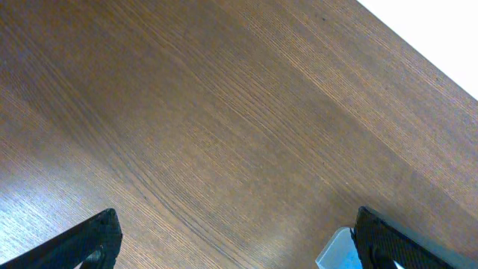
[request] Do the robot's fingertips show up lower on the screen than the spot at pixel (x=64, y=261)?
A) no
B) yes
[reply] A)
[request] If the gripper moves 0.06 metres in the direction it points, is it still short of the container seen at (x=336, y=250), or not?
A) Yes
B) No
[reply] A)
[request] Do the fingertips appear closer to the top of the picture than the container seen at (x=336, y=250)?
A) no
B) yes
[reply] B)
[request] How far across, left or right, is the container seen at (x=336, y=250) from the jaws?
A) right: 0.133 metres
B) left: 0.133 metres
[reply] A)
